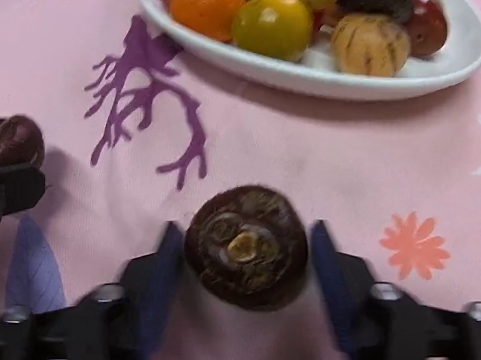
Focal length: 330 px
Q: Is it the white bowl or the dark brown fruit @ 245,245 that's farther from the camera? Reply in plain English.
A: The white bowl is farther.
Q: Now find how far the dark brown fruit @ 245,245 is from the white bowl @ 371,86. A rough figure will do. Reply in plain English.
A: roughly 3 in
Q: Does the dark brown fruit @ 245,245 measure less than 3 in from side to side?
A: yep
